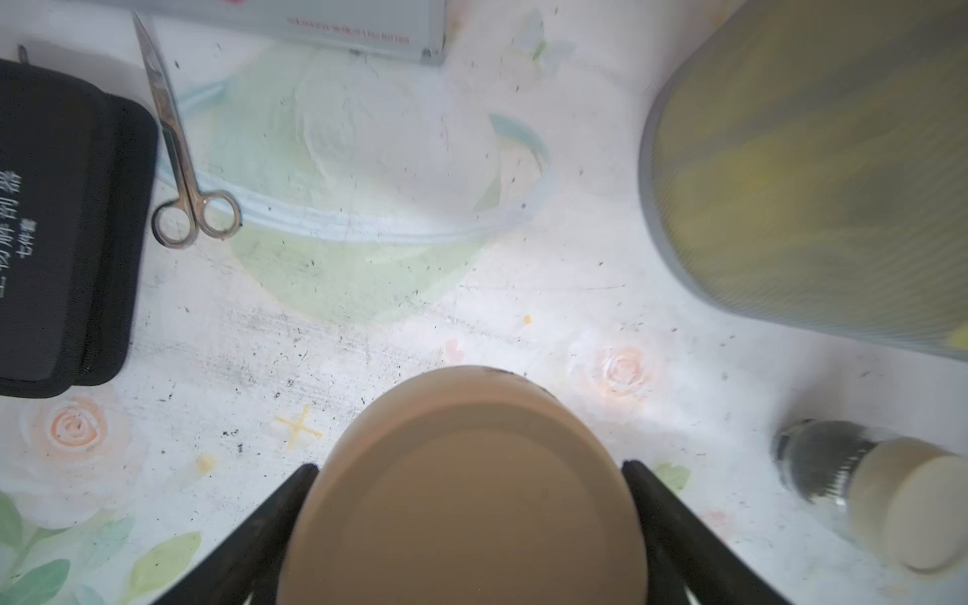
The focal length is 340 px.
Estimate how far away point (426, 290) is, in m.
0.237
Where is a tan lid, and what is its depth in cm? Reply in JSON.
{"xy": [469, 500], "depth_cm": 7.0}
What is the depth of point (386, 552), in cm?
6.7
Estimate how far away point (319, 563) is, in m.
0.066
